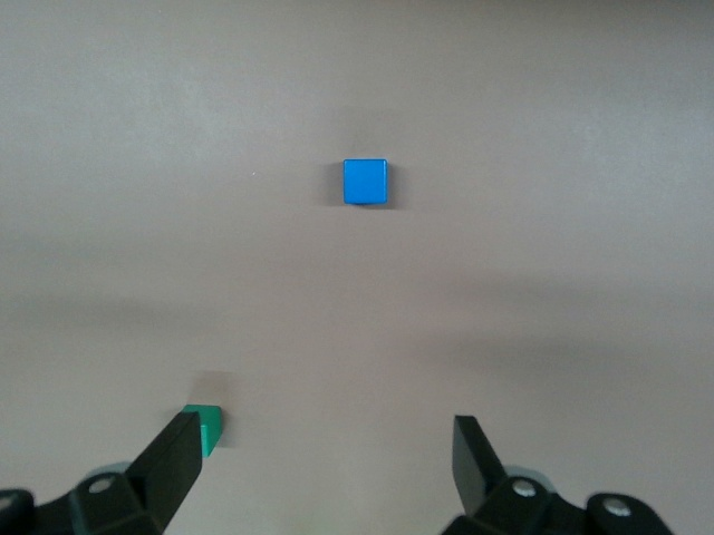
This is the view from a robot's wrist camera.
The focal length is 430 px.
width of the bright blue block at pixel (365, 175) (cm)? 4.9
Range to the bright blue block at pixel (365, 175) (cm)? 49.0
Next, the distance between the bright blue block at pixel (365, 175) and the green cube at pixel (209, 412). (Unit: cm) 38.1
